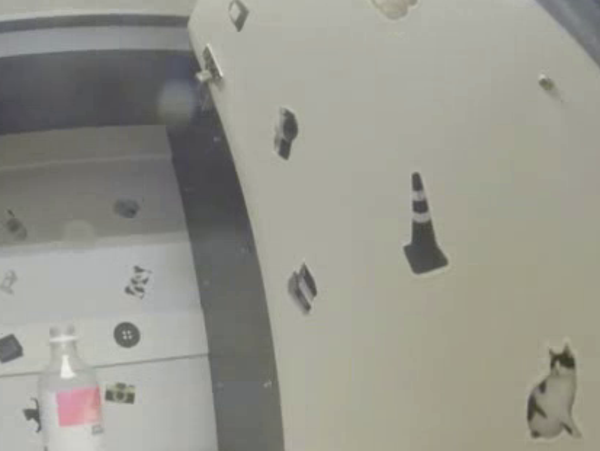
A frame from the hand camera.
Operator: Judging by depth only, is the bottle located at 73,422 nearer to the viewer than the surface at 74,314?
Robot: Yes.
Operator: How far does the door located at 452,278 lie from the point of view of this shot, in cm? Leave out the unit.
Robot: 26.2
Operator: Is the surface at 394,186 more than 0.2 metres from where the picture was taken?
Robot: Yes.
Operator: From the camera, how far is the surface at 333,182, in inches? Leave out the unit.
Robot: 14.3
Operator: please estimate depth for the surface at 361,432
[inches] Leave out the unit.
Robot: 12.7
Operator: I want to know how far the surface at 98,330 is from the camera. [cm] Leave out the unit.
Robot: 64.1
